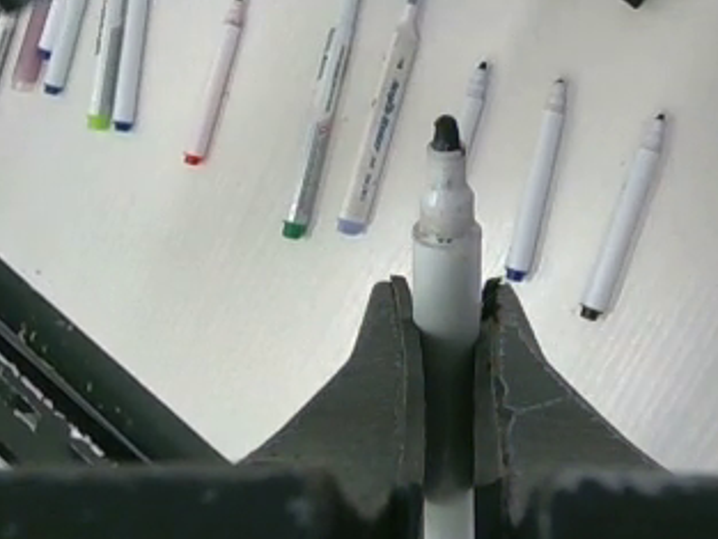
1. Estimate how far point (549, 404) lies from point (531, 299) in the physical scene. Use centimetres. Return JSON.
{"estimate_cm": 28.0}
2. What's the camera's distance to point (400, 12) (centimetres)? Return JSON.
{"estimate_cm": 39.4}
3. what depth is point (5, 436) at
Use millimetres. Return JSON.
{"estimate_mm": 526}
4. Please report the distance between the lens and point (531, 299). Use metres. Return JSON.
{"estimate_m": 0.367}
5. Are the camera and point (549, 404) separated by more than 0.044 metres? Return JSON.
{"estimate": true}
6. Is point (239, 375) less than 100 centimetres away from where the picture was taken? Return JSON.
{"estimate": true}
